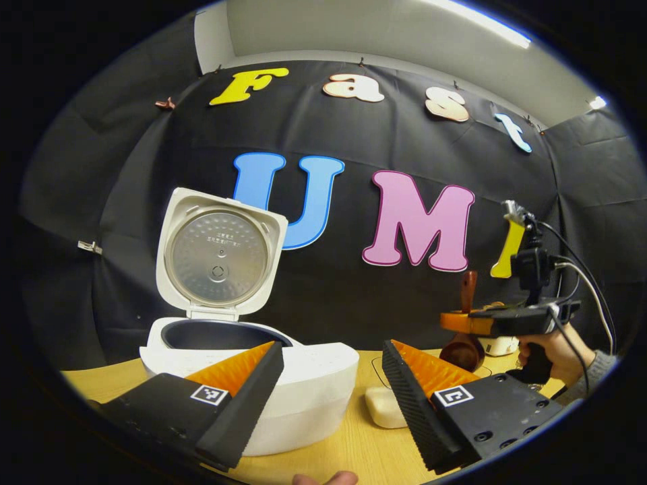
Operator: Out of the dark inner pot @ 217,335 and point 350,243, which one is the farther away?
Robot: point 350,243
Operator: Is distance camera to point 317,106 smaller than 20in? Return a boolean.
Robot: false
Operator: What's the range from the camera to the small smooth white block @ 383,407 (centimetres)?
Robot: 25.5cm
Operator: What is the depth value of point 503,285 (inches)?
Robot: 23.1in
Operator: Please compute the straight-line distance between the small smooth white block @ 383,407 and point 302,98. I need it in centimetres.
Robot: 104.2cm
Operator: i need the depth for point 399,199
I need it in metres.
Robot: 0.590m
